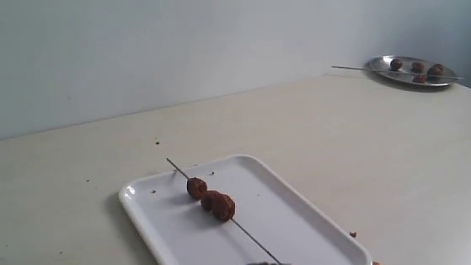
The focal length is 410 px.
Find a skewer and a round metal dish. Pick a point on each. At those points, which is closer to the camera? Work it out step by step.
Skewer: at (169, 160), depth: about 57.5 cm
Round metal dish: at (381, 62), depth: about 102.3 cm
Depths: 57.5 < 102.3
Closer to the camera: skewer
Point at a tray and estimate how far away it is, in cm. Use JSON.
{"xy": [203, 253], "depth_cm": 42.9}
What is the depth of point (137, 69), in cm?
66.1
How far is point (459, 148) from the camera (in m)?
0.677
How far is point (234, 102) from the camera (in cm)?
76.7
